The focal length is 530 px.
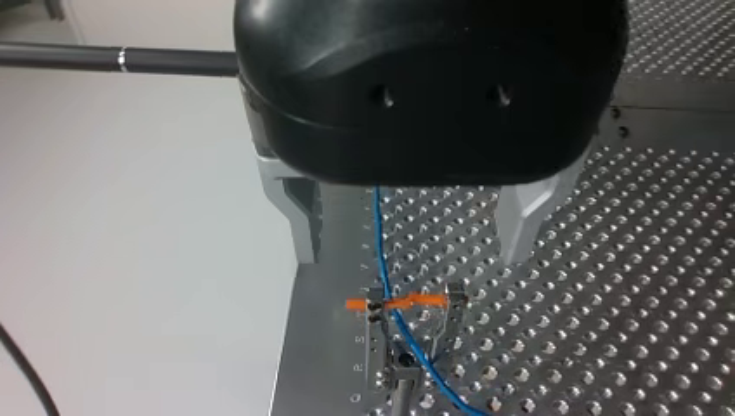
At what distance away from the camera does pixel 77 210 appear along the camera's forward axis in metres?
1.140

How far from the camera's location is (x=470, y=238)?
0.407m

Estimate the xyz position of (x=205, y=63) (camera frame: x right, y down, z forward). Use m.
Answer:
(-0.200, -0.192, 0.628)

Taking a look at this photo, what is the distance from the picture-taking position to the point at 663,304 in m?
0.370

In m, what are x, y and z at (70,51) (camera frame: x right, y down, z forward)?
(-0.360, -0.206, 0.627)

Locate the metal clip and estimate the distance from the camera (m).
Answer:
(377, 340), 0.186 m

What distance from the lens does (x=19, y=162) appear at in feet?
4.407

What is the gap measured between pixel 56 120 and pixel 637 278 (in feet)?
5.101

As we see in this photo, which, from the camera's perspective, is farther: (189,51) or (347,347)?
(189,51)

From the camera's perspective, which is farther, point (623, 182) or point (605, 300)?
point (623, 182)

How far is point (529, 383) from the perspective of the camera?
327 mm

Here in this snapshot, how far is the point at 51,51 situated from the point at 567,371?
2.147ft

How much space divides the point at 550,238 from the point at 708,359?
0.430 feet

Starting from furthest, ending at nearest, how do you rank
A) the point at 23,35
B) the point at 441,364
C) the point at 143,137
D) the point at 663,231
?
the point at 23,35, the point at 143,137, the point at 663,231, the point at 441,364

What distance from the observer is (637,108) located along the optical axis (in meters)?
0.532

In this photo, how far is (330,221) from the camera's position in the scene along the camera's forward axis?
41.8 centimetres

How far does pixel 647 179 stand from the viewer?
1.501 ft

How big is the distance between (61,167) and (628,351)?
1384 millimetres

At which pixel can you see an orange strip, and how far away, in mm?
(403, 304), 175 mm
